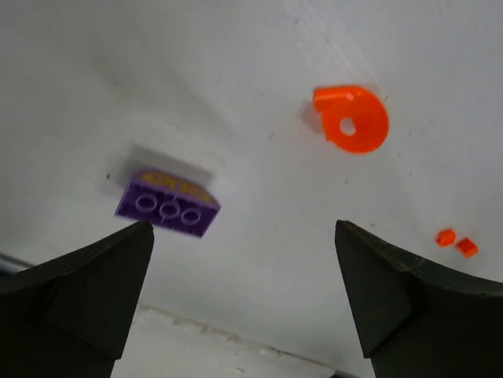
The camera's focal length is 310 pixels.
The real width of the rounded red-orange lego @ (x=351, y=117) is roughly 4.6 cm.
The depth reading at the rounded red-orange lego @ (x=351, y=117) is 21.7 cm.
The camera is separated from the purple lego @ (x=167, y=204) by 20.6 cm.
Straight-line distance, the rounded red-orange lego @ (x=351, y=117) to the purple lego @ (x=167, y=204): 14.1 cm.
